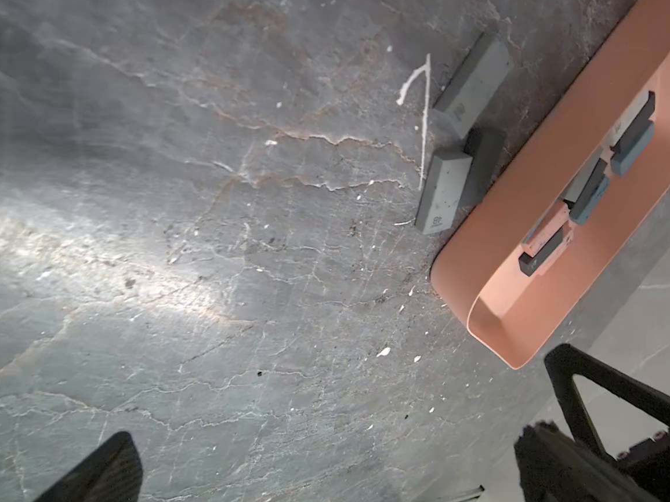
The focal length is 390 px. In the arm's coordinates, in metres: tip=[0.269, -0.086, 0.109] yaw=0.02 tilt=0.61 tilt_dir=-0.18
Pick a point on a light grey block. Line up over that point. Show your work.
Light grey block: at (449, 167)
Spot straight below the gripper: (197, 253)
Gap right in the picture ≈ 0.139 m
Gap up in the picture ≈ 0.005 m
Picture right, in the arm's axes = (cos(yaw), sin(yaw)) = (cos(0.02), sin(0.02)) = (1.000, 0.020)
Picture up, in the arm's axes = (-sin(yaw), cos(yaw)) = (-0.020, 1.000)
Move = gap right × picture right + gap up × picture up = 0.139 × (1.000, 0.020) + 0.005 × (-0.020, 1.000) = (0.139, 0.008) m
Goal = tip + move = (0.269, -0.086) + (0.139, 0.008) = (0.408, -0.078) m
Length of the move = √(0.139² + 0.008²) = 0.139 m
Lined up before the move (within 0.02 m)? 0.139 ≥ 0.02, so no
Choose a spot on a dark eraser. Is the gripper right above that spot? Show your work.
Dark eraser: at (484, 145)
Spot straight below the gripper: (197, 253)
Gap right in the picture ≈ 0.164 m
Gap up in the picture ≈ 0.012 m
Picture right, in the arm's axes = (cos(yaw), sin(yaw)) = (cos(0.02), sin(0.02)) = (1.000, 0.020)
Picture up, in the arm's axes = (-sin(yaw), cos(yaw)) = (-0.020, 1.000)
Move = gap right × picture right + gap up × picture up = 0.164 × (1.000, 0.020) + 0.012 × (-0.020, 1.000) = (0.164, 0.015) m
Goal = tip + move = (0.269, -0.086) + (0.164, 0.015) = (0.433, -0.071) m
Length of the move = √(0.164² + 0.015²) = 0.165 m
Lined up (within 0.02 m)? 0.165 ≥ 0.02, so no
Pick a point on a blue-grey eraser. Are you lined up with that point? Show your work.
Blue-grey eraser: at (627, 153)
Spot straight below the gripper: (197, 253)
Gap right in the picture ≈ 0.376 m
Gap up in the picture ≈ -0.041 m (measured in the arm's xy plane; from this camera angle, the point appears above the landing spot)
Picture right, in the arm's axes = (cos(yaw), sin(yaw)) = (cos(0.02), sin(0.02)) = (1.000, 0.020)
Picture up, in the arm's axes = (-sin(yaw), cos(yaw)) = (-0.020, 1.000)
Move = gap right × picture right + gap up × picture up = 0.376 × (1.000, 0.020) + (-0.041) × (-0.020, 1.000) = (0.377, -0.033) m
Goal = tip + move = (0.269, -0.086) + (0.377, -0.033) = (0.646, -0.119) m
Length of the move = √(0.377² + (-0.033)²) = 0.378 m
Lined up (within 0.02 m)? 0.378 ≥ 0.02, so no
